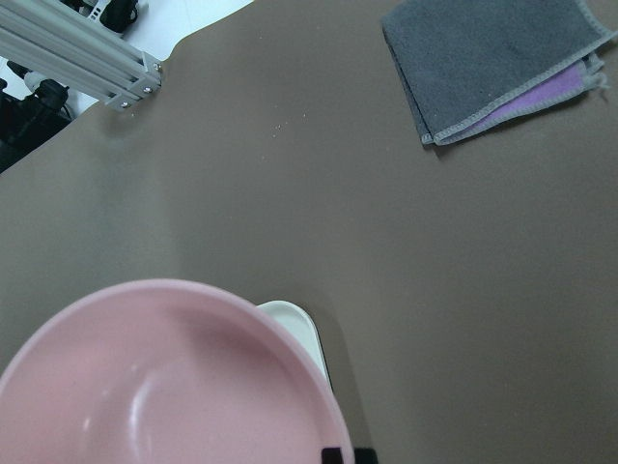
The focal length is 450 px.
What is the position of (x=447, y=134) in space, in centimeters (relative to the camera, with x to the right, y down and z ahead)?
(9.9, -6.9, 32.3)

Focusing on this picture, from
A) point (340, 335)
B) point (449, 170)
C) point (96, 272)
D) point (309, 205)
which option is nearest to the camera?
point (449, 170)

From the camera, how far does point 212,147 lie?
434mm

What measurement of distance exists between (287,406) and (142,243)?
328 mm

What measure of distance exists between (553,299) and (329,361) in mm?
168

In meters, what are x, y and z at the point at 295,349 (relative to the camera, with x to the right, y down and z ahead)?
(-0.006, 0.049, 0.183)

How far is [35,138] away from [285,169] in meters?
0.43

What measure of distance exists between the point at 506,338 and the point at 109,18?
2.218 ft

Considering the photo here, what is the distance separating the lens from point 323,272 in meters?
0.37

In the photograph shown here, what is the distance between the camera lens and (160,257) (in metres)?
0.45

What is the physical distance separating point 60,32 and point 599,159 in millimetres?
427

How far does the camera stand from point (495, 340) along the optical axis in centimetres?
30.3

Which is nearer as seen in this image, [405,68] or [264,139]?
[405,68]

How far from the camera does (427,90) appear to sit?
335mm

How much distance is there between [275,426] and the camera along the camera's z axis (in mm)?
183

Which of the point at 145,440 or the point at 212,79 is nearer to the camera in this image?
the point at 145,440

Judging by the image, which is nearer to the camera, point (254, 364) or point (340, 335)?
point (254, 364)

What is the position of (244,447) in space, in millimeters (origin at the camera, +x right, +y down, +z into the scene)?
(-27, 89, 183)

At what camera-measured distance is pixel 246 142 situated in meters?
0.42

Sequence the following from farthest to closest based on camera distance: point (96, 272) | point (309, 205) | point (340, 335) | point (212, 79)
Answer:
point (96, 272)
point (212, 79)
point (309, 205)
point (340, 335)

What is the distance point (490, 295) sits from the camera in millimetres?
308

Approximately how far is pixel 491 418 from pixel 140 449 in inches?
8.84

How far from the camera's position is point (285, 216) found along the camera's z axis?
389 mm
